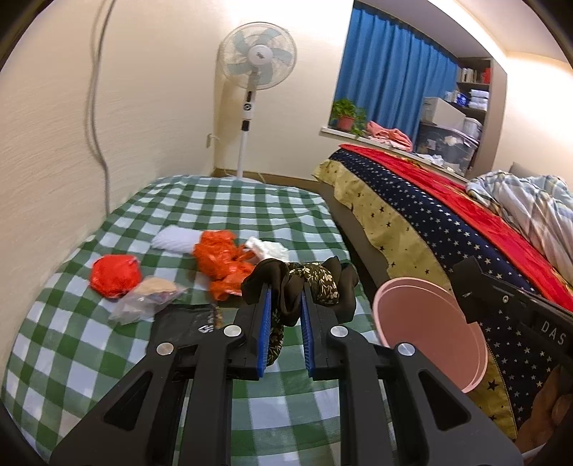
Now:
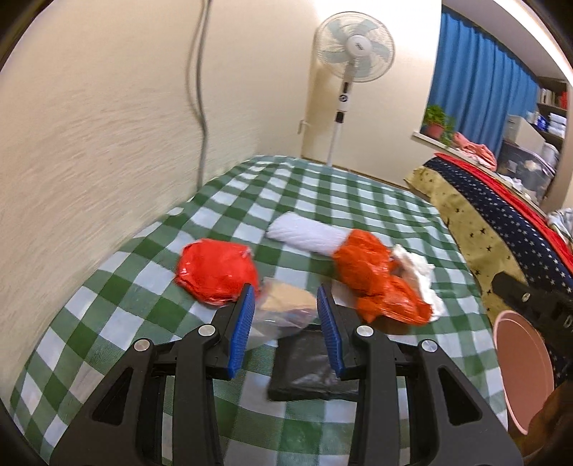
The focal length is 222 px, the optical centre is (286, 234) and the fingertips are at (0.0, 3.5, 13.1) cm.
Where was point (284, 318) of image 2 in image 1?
[149, 298]
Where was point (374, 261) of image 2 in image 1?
[215, 252]
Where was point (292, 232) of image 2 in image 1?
[168, 240]
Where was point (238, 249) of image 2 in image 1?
[127, 259]
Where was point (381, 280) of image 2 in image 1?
[223, 266]
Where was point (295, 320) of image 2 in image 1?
[158, 299]
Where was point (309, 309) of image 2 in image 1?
[168, 292]
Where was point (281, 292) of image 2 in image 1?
[150, 282]
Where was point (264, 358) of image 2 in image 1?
[144, 329]
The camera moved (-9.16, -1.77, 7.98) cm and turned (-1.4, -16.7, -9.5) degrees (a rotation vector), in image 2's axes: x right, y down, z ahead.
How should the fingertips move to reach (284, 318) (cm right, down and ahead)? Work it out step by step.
Match in image 1: (149, 298)
Lens distortion: too large to triangulate
Depth by eye ≈ 15.0 cm
Right of the camera ≈ -0.2 cm
Down from the camera ≈ 6.0 cm
From the fingertips = (right, down, depth) - fingertips = (-0.2, 6.0, 15.0) - (0.0, 3.5, 13.1) = (-0.2, 2.5, 1.9) cm
If I closed now, would that point be between the fingertips? no
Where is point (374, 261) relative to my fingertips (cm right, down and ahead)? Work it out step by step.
Match in image 1: (215, 252)
Lens distortion: too large to triangulate
Depth by eye ≈ 19.1 cm
Right of the camera ≈ 8.0 cm
Down from the camera ≈ 2.5 cm
From the fingertips = (right, down, depth) - fingertips = (8.0, 2.5, 19.1) - (0.0, 3.5, 13.1) = (8.0, -1.0, 6.0) cm
If I closed now, would that point be between the fingertips? no
